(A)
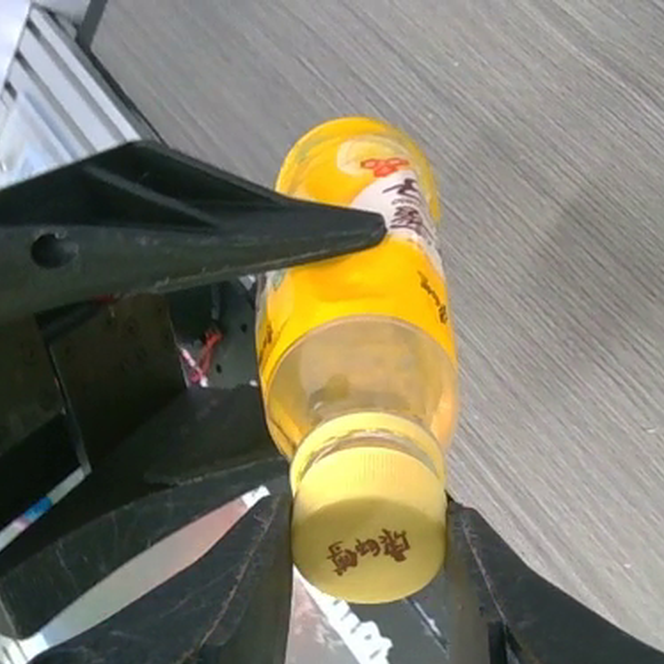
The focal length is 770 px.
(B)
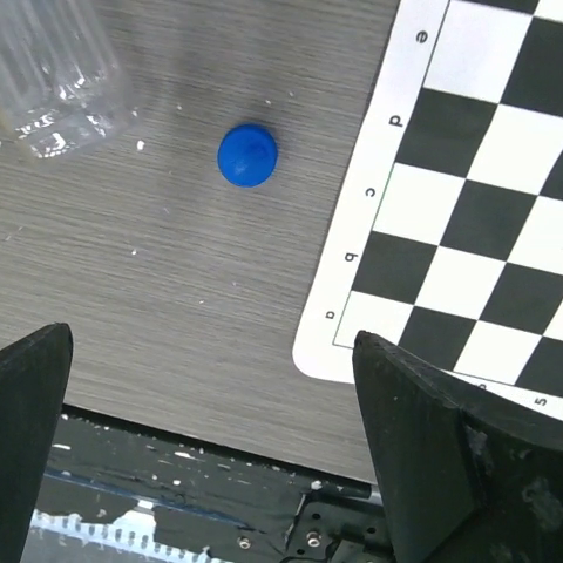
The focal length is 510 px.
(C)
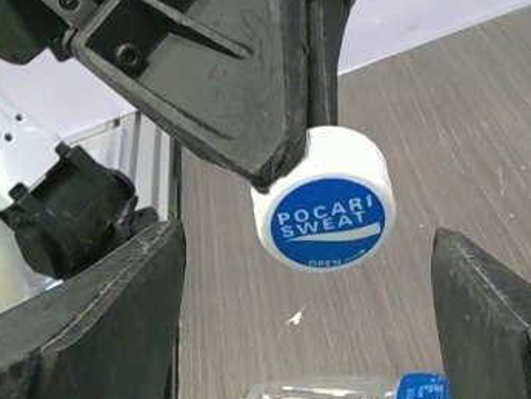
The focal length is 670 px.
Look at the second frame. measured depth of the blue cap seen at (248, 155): 25.1 cm
